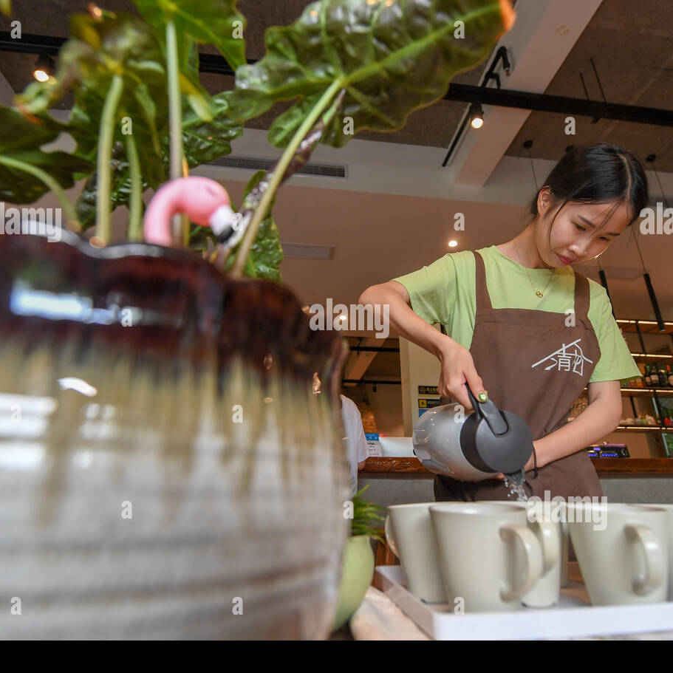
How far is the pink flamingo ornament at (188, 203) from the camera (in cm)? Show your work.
Edges: (143, 220), (238, 220)
Actual size ≈ 5.0 cm
Size in pixels = 238 − 143 = 95 px
Focal length ≈ 520 px
Depth = focal length × actual size ÷ size in pixels = 520 × 5.0 ÷ 95 = 27.4 cm
